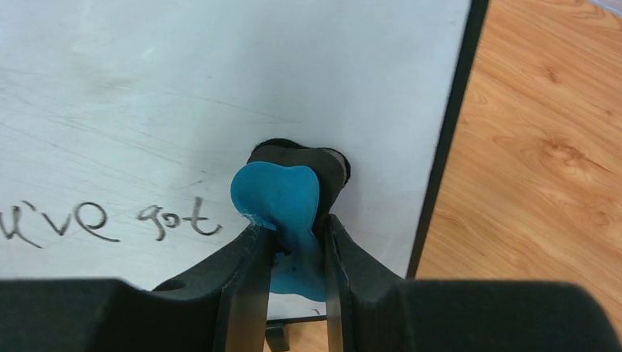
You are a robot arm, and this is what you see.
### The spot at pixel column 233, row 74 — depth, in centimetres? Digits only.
11.3

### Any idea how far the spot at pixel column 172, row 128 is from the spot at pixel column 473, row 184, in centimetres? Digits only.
23.7

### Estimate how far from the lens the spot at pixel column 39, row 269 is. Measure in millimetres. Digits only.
171

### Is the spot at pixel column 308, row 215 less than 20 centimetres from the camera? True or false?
true

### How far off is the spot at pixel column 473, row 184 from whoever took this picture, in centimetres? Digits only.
27.5

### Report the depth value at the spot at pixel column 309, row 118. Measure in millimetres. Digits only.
126

